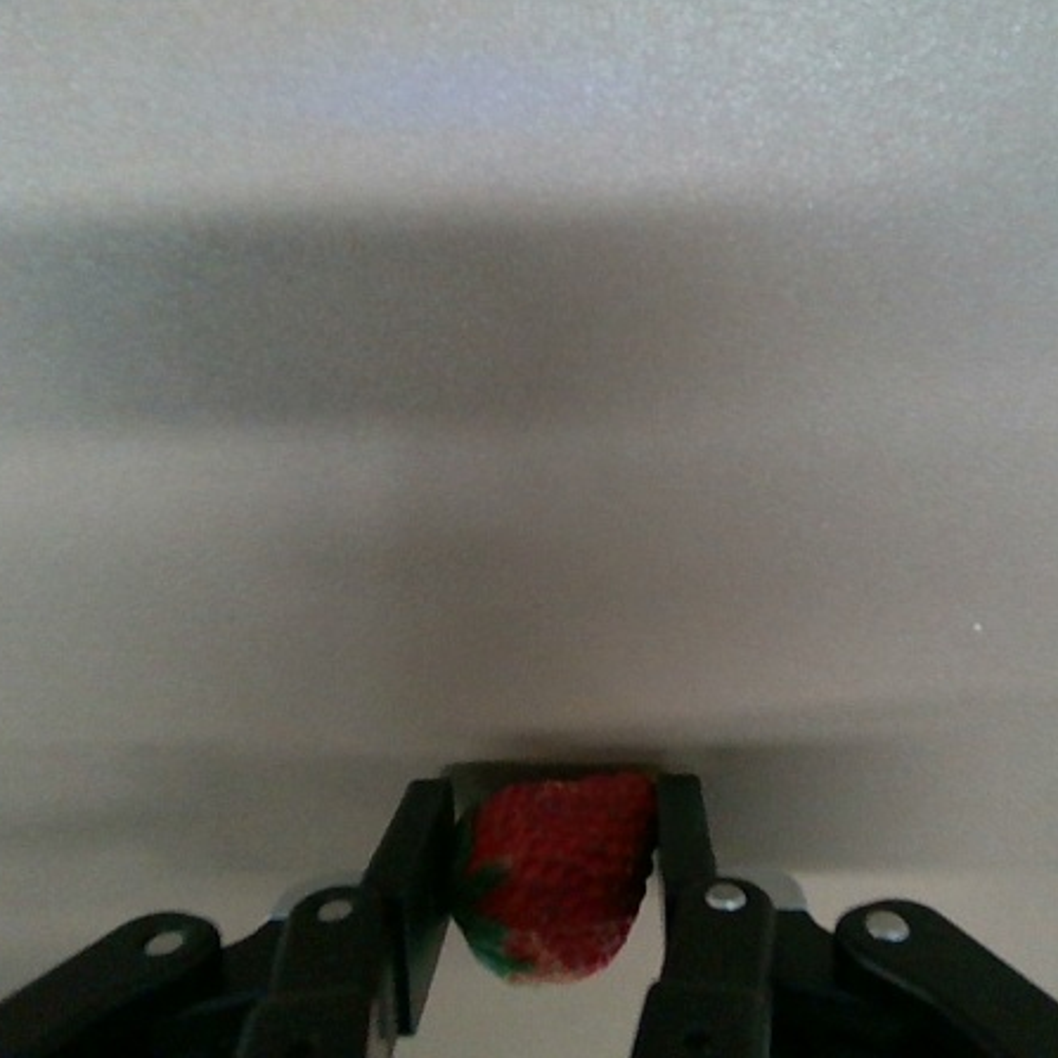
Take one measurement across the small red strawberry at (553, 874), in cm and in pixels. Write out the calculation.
True span: about 3.0 cm
Edges: (553, 782), (553, 981)
Apparent span = 981 - 782 = 199 px
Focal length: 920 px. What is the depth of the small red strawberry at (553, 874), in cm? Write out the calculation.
Distance = focal length * true span / apparent span = 920 * 3.0 / 199 = 13.9 cm
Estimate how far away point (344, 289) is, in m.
0.13
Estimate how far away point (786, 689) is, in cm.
15.4
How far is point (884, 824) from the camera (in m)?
0.16
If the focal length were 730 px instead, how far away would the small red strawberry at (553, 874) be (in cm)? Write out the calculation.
Distance = focal length * true span / apparent span = 730 * 3.0 / 199 = 11.0 cm
